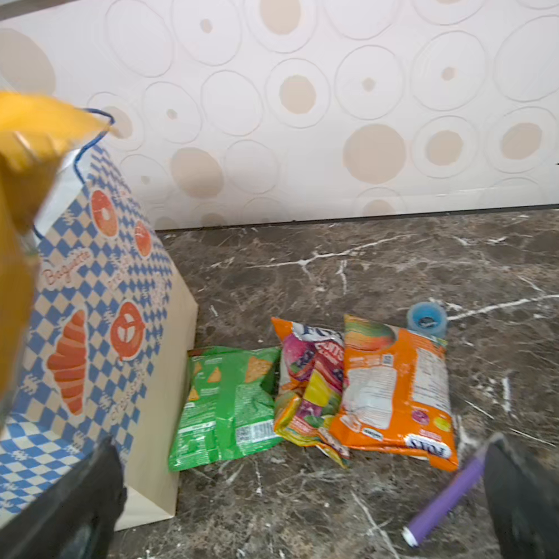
If this photo were printed on clear film and viewed from the front, would the green chip packet at x=226, y=417 be on the left or right of the multicoloured fruit-candy packet at x=312, y=347?
Options: right | left
=> left
Turning the photo 90 degrees so its right edge becomes the bottom, would the green chip packet at x=226, y=417 be below or above the gripper?
Options: above | below
=> above
